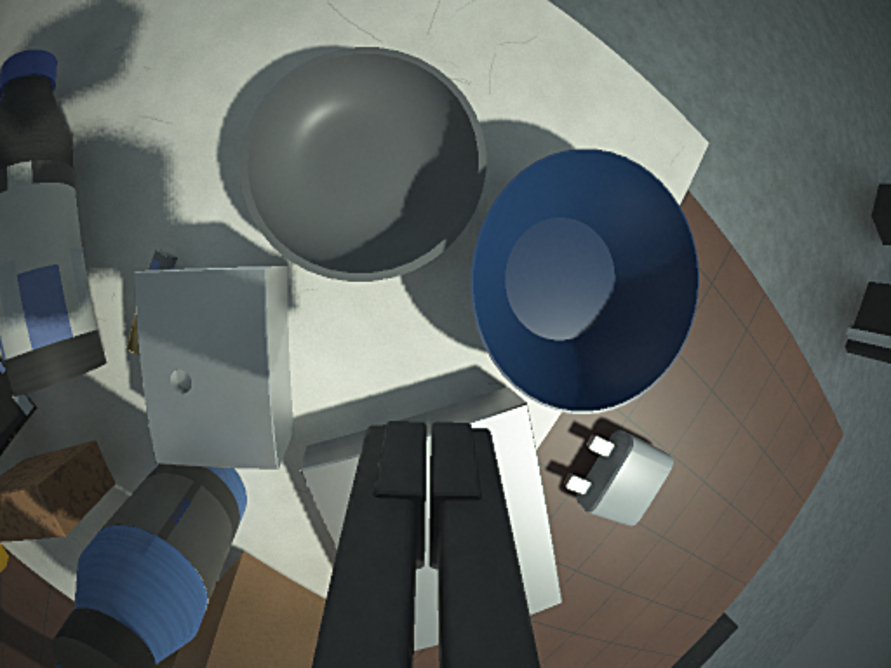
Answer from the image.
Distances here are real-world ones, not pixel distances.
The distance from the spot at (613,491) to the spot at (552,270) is 0.110 meters.
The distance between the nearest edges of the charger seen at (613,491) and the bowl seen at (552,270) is 0.033 meters.
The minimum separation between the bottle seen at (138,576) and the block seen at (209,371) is 0.009 meters.
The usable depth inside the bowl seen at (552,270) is 0.034 meters.
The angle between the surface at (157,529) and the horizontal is 90°.
